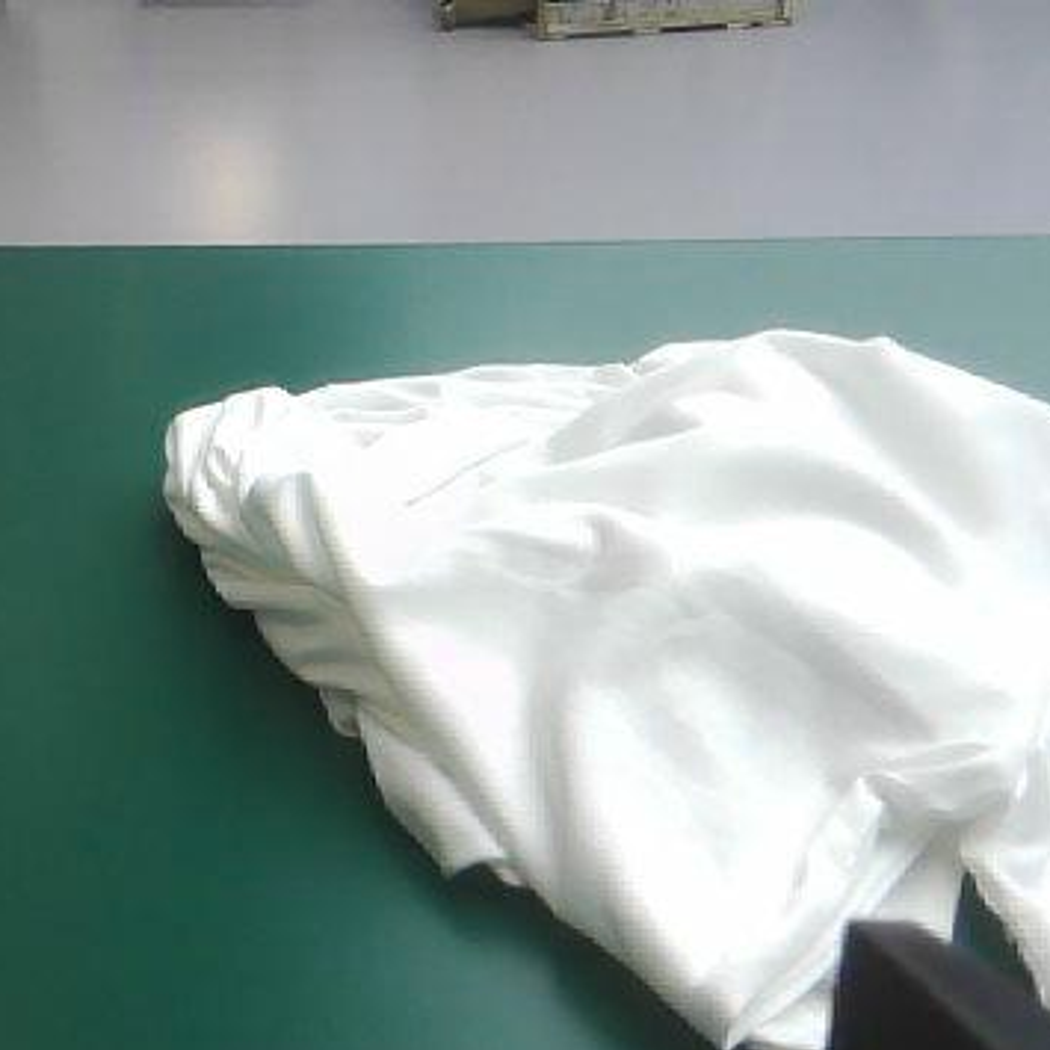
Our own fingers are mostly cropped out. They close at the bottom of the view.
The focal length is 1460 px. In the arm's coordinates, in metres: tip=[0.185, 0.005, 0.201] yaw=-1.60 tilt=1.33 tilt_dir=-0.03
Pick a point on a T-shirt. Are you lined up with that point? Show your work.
T-shirt: pixel (746, 637)
Going straight down, the gripper lands: below the image
Offset right in the image: about 0.101 m
Offset up in the image: about 0.230 m
Image right, in the arm's axes = (cos(yaw), sin(yaw)) = (cos(-1.60), sin(-1.60)) = (-0.029, -1.000)
Image up, in the arm's axes = (-sin(yaw), cos(yaw)) = (1.000, -0.029)
Move = offset right * image right + offset up * image up = 0.101 * (-0.029, -1.000) + 0.230 * (1.000, -0.029) = (0.227, -0.108) m
New position = tip + move = (0.185, 0.005) + (0.227, -0.108) = (0.412, -0.103) m
Distance to move = sqrt(0.227^2 + (-0.108)^2) = 0.251 m
Lined up (within 0.02 m)? 0.251 >= 0.02, so no
